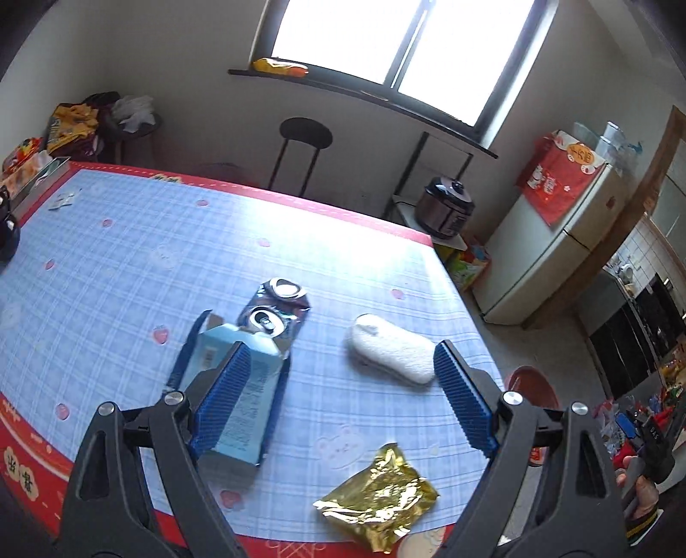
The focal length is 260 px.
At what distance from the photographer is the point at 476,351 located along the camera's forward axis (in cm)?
42.1

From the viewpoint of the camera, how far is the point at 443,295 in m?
0.525

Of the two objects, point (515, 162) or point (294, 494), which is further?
point (515, 162)

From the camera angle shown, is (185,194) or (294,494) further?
(185,194)

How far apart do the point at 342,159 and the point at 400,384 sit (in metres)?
1.257

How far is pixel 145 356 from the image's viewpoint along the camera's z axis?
26.6 centimetres

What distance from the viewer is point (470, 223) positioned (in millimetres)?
1752

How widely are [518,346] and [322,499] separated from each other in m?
1.964

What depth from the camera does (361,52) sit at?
3.281 feet

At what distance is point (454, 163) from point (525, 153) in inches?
22.34

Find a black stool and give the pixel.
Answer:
(306,132)

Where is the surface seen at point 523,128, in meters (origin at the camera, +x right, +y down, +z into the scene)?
(1.143, -0.931, 1.194)

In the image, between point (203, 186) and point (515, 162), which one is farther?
point (515, 162)

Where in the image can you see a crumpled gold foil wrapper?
(377,502)

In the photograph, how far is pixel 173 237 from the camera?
1.359 ft

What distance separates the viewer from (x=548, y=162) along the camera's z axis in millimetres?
1166

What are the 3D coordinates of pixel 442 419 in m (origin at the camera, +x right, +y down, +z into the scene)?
(0.152, 0.219, 0.340)

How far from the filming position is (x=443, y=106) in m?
1.276

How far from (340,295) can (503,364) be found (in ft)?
5.194

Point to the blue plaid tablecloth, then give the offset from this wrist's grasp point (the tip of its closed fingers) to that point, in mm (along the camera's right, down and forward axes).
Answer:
(129, 257), offset (-375, -66, 220)

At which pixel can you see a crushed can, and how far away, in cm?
(279, 309), 38.3 cm

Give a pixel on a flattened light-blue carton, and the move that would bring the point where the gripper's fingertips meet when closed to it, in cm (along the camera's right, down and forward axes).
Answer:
(256, 403), offset (-9.6, 10.6, 12.6)
